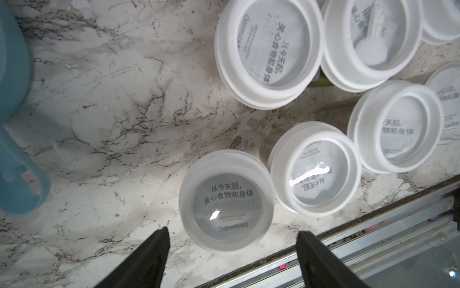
### Along the approach vector, what's the offset from the TCP to the yogurt lid at [227, 188] in cm?
1.6 cm

### alignment move for the yogurt cup at [269, 39] in cm?
right by 2.2 cm, up by 9.8 cm

### Which way is the yogurt lid at [227, 188] from the fingertips, left or right, and how far in cm?
left by 0.3 cm

### How far apart sideways are the gripper tips and the white-lidded cup at [348, 15], and in what direction in cm?
right by 7.3 cm

### How far is the white-lidded cup at [348, 15] beyond where the jaws currently end, along the gripper axis in cm?
6.3 cm

### Along the line the hand is pointing, how far ahead of the fingertips does the yogurt cup at [269, 39] lie in cm?
5.1 cm

### From the end effector's own viewpoint, up or down to point at the yogurt lid at [227, 188]?
up

